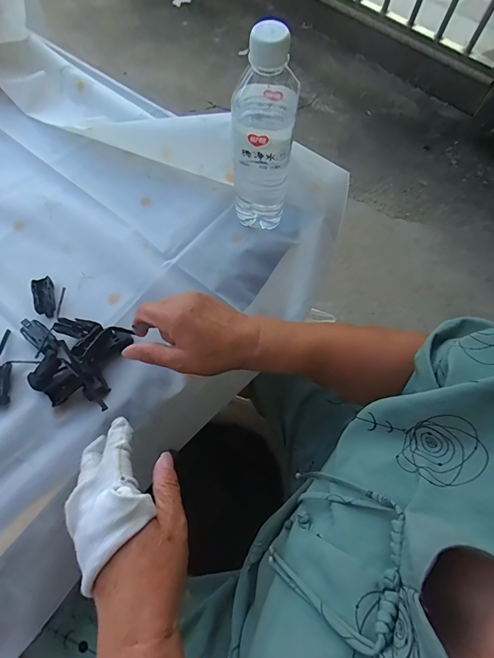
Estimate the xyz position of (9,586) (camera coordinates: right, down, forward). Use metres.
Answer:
(-0.218, 0.237, 0.326)

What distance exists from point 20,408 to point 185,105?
1.426m

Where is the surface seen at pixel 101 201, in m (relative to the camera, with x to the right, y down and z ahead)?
(-0.192, -0.169, 0.467)

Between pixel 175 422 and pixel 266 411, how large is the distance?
0.185 metres

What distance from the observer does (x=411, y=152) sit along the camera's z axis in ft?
4.240

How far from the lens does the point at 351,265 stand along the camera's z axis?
107.7 cm

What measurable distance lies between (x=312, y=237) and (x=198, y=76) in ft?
4.370

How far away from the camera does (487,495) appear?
0.691 ft

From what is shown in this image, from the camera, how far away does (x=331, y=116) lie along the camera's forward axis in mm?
1380

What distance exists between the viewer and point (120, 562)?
238 mm

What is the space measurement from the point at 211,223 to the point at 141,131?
15.3cm

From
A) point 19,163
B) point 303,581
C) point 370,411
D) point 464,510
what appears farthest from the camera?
point 19,163

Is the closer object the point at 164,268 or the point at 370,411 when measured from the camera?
the point at 370,411

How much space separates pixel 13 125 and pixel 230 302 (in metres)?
0.427

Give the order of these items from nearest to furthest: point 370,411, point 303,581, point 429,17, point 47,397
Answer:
point 303,581 → point 370,411 → point 47,397 → point 429,17

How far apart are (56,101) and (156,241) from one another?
0.306m

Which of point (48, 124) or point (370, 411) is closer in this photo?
point (370, 411)

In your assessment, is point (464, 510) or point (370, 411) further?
point (370, 411)

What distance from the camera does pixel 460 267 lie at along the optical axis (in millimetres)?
1076

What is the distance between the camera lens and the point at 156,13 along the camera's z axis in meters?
1.574

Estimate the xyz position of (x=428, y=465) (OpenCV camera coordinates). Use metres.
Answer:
(0.127, 0.096, 0.248)

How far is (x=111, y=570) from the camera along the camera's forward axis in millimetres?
241

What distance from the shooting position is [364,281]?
3.462ft
